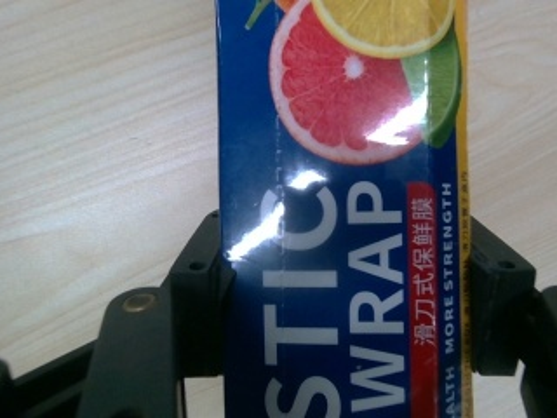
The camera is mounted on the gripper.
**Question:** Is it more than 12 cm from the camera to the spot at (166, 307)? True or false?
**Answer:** false

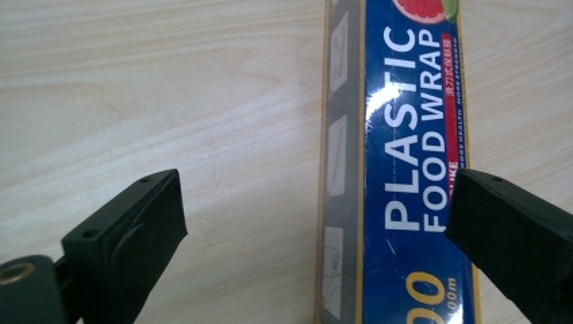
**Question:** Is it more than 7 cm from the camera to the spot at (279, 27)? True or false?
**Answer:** true

